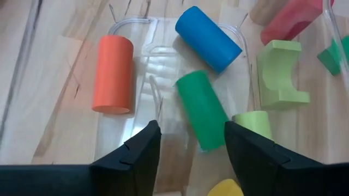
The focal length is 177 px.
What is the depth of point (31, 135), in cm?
15.0
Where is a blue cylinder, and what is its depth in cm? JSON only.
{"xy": [208, 39], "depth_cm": 15.6}
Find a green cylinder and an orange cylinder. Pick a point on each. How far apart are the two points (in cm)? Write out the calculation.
Green cylinder: pixel (203, 109), depth ~ 14.2 cm
Orange cylinder: pixel (112, 73), depth ~ 13.8 cm
Difference in the image plane ~ 7.6 cm
Depth difference = 14.2 - 13.8 = 0.4 cm
Straight-line distance = sqrt(difference in the image plane**2 + depth difference**2) = sqrt(7.6**2 + 0.4**2) = 7.6 cm
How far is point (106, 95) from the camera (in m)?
0.13
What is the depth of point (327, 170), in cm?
4.2
